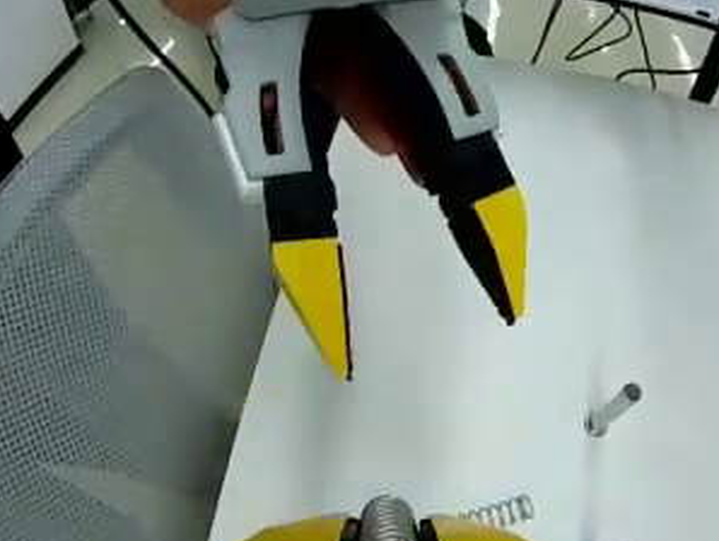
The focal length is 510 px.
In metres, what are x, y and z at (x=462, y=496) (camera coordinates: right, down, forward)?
(0.058, 0.129, 0.268)

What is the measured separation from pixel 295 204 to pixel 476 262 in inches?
2.72

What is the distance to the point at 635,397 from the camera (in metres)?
0.235

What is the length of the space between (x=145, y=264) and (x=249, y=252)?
8.1 centimetres

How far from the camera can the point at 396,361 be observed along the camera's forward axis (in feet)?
1.048

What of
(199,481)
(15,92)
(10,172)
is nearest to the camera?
(10,172)

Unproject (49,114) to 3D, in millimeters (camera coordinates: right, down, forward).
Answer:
(-1322, -678, 1820)

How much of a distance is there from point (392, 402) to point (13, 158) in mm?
264

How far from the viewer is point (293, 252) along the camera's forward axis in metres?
0.158

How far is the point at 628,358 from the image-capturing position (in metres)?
0.309

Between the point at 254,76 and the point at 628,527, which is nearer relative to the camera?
the point at 254,76

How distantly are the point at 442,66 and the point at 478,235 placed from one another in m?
0.064

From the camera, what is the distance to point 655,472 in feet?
0.864

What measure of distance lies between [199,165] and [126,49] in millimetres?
2217

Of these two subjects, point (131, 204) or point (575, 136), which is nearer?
point (131, 204)

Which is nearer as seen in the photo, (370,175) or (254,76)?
(254,76)

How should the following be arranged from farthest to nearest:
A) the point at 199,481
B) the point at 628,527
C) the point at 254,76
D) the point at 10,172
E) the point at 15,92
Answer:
the point at 15,92 > the point at 199,481 > the point at 628,527 > the point at 10,172 > the point at 254,76

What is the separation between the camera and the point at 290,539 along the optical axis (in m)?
0.095

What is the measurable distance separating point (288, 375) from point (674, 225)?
13.17 inches

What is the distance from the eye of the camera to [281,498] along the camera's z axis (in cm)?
27.2

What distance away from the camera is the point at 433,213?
1.270ft

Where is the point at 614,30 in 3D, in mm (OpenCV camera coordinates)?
(1100, -1073, 1867)

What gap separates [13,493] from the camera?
0.211m
